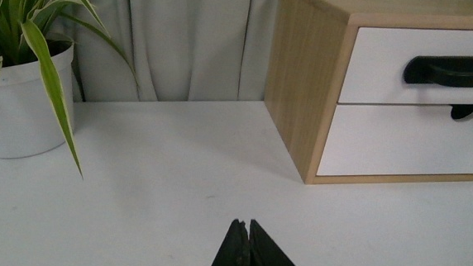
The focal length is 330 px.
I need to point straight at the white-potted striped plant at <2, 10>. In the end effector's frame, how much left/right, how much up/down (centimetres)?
Left by 22.9 cm; up by 4.0 cm.
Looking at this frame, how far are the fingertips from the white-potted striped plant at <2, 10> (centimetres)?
Roughly 38.6 cm.
